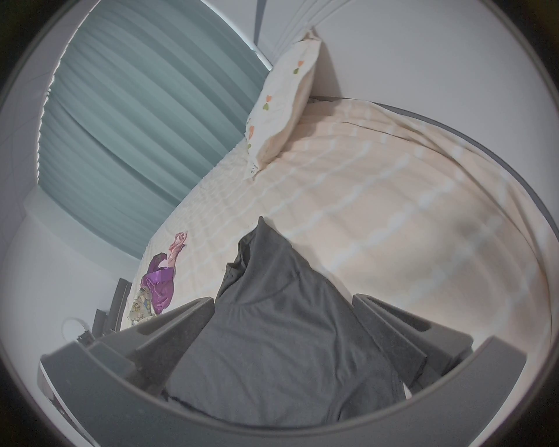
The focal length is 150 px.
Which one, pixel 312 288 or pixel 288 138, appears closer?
pixel 312 288

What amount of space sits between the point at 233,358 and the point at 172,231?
2.906ft

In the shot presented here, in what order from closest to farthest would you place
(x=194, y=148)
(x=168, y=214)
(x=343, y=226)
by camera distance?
(x=343, y=226)
(x=194, y=148)
(x=168, y=214)

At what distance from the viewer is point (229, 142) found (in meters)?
1.251

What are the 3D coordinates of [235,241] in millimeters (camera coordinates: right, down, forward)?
(-96, 40, 328)

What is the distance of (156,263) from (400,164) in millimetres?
835

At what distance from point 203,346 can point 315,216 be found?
0.309 metres

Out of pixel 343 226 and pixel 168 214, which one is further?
pixel 168 214

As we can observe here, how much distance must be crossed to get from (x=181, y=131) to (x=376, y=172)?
152.0 cm

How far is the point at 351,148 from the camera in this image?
26.6 centimetres

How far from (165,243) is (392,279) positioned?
1074 millimetres

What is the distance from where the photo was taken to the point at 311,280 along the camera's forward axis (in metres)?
0.176

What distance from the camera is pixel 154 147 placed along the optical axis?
1078 millimetres

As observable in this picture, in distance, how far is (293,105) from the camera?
1.050 feet

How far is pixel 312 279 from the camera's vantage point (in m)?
0.175

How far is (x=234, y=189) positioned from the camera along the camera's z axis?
0.490m

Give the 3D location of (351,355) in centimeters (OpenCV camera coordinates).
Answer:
(6.9, 12.6, 10.7)

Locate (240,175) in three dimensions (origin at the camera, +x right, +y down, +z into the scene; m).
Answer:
(-0.141, -0.174, 0.526)

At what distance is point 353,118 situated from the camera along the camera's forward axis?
0.300m

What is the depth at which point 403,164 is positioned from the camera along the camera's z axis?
0.181 m

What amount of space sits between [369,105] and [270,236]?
36.8 cm

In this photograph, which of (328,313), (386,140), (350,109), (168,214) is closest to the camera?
(328,313)

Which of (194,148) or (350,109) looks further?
(194,148)
